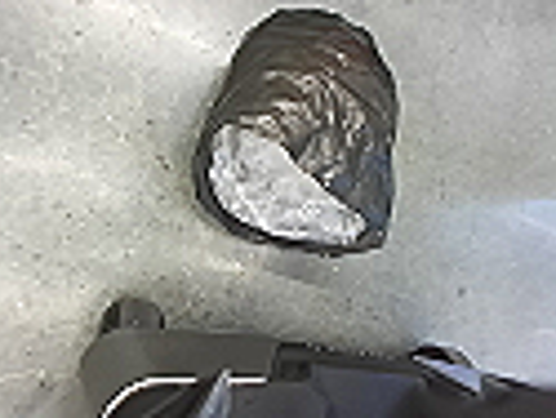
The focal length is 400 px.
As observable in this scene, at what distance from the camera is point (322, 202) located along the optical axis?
1.908ft

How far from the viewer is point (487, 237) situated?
970 mm

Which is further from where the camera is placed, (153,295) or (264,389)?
(153,295)

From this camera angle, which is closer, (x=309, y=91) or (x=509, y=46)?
(x=309, y=91)

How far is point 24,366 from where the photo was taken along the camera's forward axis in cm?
59.4

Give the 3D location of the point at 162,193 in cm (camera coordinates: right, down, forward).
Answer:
(-18.4, -2.5, 64.7)

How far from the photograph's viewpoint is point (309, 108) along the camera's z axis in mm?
477

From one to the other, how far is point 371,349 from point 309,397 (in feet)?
1.374

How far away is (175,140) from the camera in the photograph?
2.157 feet

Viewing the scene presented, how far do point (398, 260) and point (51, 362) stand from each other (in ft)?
2.138

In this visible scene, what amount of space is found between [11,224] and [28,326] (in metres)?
0.152

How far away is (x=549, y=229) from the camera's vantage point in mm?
1065

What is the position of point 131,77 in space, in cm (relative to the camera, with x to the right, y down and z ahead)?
(-22.8, -20.5, 63.3)

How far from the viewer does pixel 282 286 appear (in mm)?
730

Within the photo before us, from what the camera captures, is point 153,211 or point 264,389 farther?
point 153,211

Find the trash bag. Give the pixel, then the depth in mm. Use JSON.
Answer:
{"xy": [300, 122], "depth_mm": 467}

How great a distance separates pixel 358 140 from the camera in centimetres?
52.7
